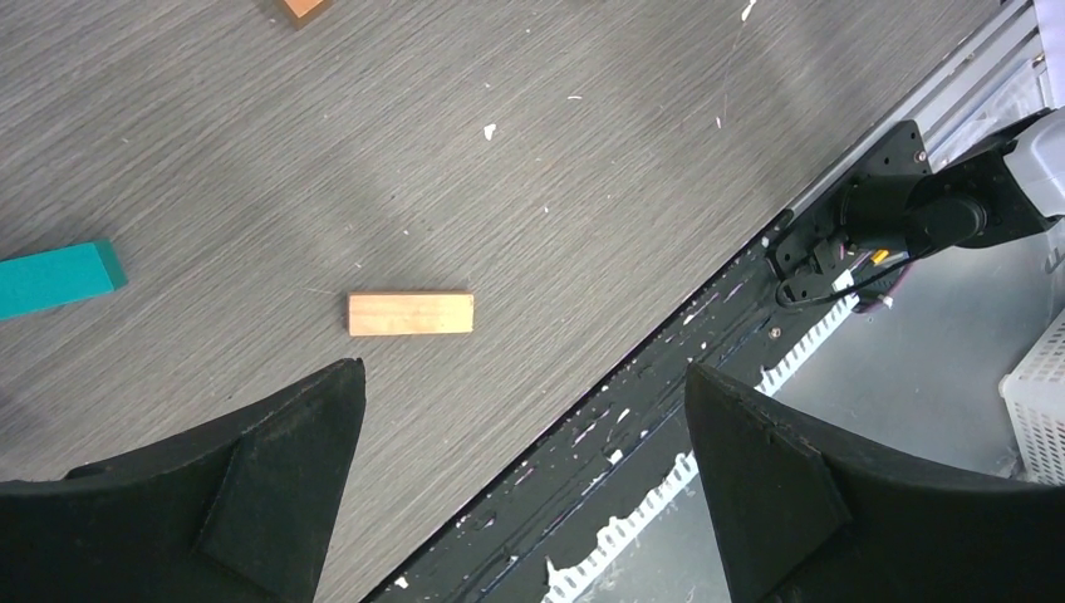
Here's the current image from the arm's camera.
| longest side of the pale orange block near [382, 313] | 7.3 cm |
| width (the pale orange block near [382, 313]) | 2.4 cm |
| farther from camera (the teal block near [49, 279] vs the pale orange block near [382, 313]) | the pale orange block |
